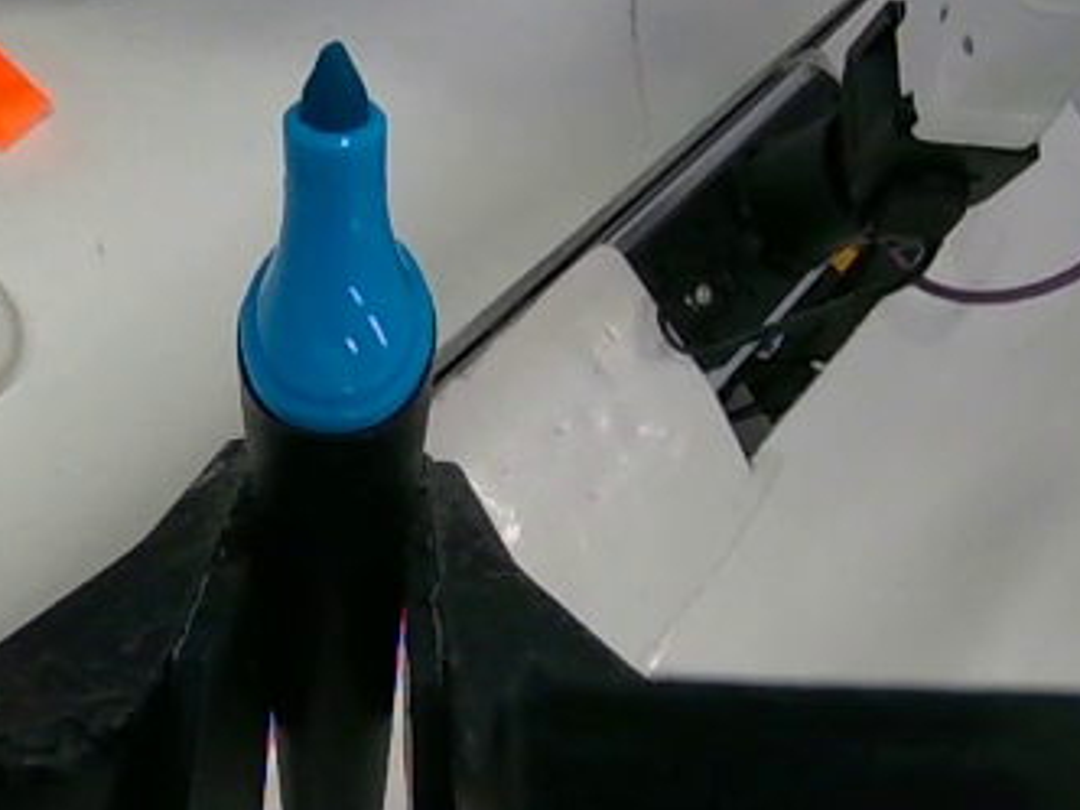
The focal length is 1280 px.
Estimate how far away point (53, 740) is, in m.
0.07
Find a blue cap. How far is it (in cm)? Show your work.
Pixel: (336, 291)
Edge pixels: (316, 430), (386, 116)
Apparent size = sqrt((386 - 316)^2 + (430 - 116)^2) = 322 px
Actual size: about 2.7 cm
Depth = focal length * actual size / apparent size = 1280 * 2.7 / 322 = 10.7 cm
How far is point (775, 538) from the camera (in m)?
0.61
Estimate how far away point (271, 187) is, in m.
0.51
